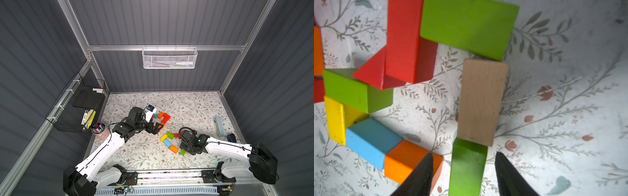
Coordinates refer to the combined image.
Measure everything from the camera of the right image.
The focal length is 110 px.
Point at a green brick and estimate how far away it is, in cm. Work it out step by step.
Pixel: (467, 169)
Endpoints: (451, 166), (484, 169)
Span in pixels = √((484 - 451)² + (169 - 166)²) = 33 px
True span ≈ 3.0 cm
Distance = focal length × true span / span in pixels = 110 × 3.0 / 33 = 10.0 cm
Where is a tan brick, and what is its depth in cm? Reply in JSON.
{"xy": [480, 101], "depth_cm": 8.1}
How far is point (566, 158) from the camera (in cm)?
10.1
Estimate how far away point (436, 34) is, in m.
0.08
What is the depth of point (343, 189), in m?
0.23
